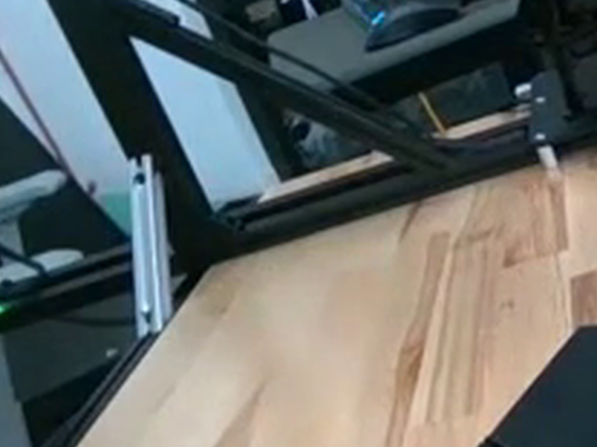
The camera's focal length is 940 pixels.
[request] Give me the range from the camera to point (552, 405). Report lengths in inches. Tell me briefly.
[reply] Around 3.1 in.
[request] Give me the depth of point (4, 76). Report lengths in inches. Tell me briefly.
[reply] Close to 143.3 in.
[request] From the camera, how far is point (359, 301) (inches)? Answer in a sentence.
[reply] I'd estimate 25.2 in.
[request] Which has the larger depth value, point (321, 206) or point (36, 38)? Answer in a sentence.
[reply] Point (36, 38) is further.
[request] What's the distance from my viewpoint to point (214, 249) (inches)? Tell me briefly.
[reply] 33.0 in from the camera.
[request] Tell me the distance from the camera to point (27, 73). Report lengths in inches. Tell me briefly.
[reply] 143.3 in or so.
